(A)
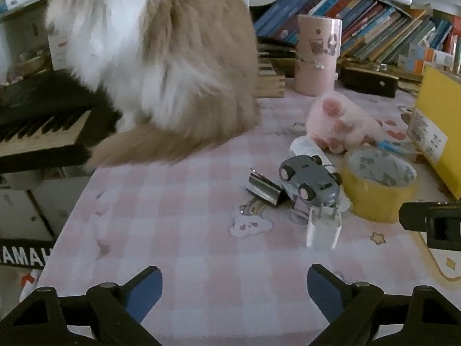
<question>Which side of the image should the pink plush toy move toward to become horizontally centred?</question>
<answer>Left.</answer>
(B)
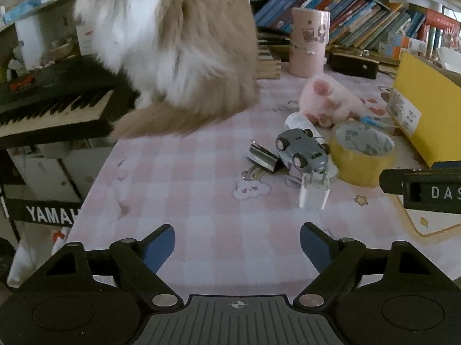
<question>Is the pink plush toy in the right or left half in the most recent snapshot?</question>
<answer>Right.</answer>
